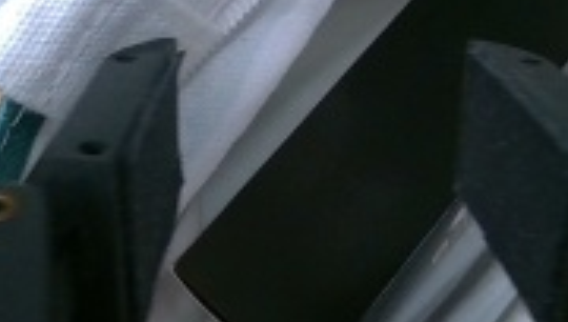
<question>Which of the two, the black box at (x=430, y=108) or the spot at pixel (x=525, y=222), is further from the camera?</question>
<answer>The black box at (x=430, y=108)</answer>
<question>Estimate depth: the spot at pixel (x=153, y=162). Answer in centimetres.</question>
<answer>About 8.5 centimetres</answer>
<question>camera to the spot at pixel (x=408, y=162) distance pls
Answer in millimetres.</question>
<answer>About 185 millimetres</answer>
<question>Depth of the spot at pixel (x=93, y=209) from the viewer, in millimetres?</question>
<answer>About 75 millimetres</answer>
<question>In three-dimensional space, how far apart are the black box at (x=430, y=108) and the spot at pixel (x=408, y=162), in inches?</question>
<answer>About 0.7 inches</answer>
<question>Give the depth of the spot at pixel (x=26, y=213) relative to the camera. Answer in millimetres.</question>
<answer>About 71 millimetres</answer>
